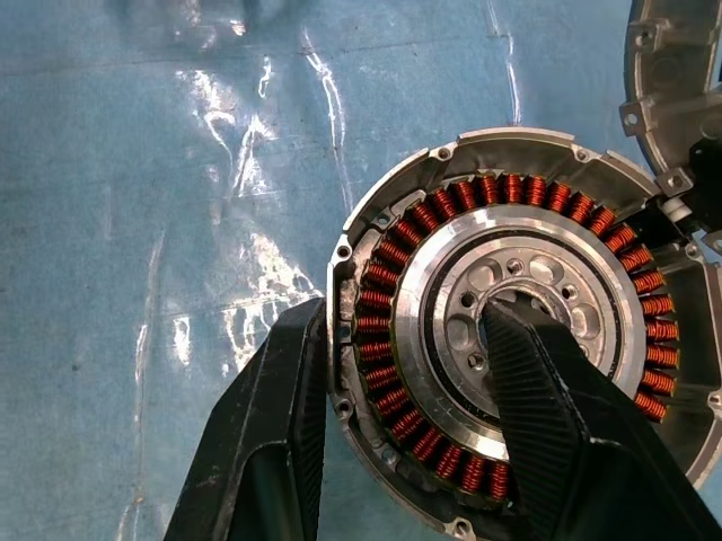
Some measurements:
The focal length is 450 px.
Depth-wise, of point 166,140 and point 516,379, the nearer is point 516,379.
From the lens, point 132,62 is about 13.6cm away.
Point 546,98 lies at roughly 15.2cm from the camera.
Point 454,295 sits 10.6cm from the camera.
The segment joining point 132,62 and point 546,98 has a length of 13.6cm.
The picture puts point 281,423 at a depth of 6.3cm.
